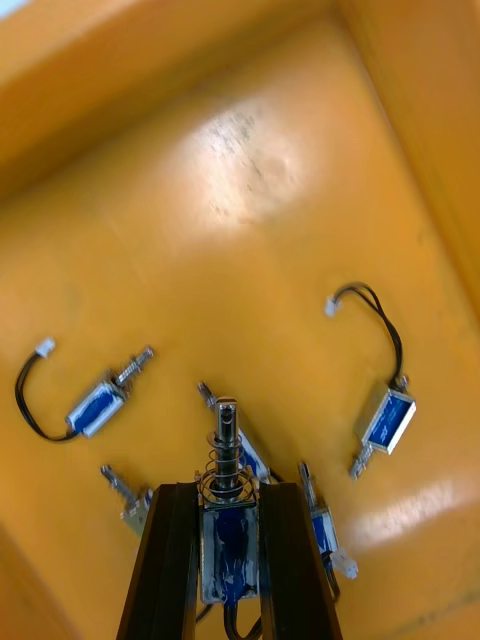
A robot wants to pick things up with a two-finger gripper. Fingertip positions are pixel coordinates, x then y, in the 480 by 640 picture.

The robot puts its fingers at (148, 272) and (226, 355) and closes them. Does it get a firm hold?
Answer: No

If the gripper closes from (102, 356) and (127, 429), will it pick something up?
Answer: Yes

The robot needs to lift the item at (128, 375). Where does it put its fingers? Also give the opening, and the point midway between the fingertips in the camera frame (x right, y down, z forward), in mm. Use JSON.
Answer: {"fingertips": [[88, 359], [144, 411]], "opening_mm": 37, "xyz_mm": [-55, 37, 192]}

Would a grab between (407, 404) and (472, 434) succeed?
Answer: No

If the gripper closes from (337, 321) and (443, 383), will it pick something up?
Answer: No

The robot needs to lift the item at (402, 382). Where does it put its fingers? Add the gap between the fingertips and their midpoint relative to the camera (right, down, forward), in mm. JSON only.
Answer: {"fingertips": [[338, 412], [406, 441]], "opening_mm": 39, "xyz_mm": [72, 58, 197]}

